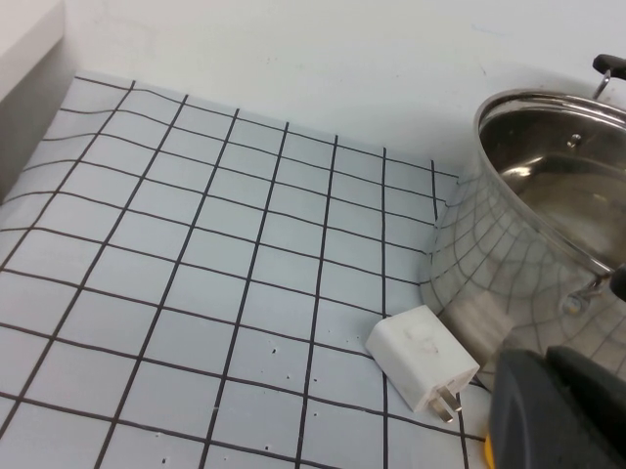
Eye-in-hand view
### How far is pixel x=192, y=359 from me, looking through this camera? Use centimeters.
In camera coordinates, pixel x=192, y=359 has a depth of 41.0 cm.

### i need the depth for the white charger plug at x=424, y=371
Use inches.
The white charger plug at x=424, y=371 has a depth from the camera of 16.3 in.

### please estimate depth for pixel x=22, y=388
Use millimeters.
From the viewpoint of this photo, pixel x=22, y=388 is 358 mm away.

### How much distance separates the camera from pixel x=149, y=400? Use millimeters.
From the viewpoint of this photo, pixel x=149, y=400 is 378 mm away.

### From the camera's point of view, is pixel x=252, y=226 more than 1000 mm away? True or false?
false

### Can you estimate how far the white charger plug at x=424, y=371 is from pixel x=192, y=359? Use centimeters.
The direct distance between pixel x=192, y=359 and the white charger plug at x=424, y=371 works out to 16.1 cm.

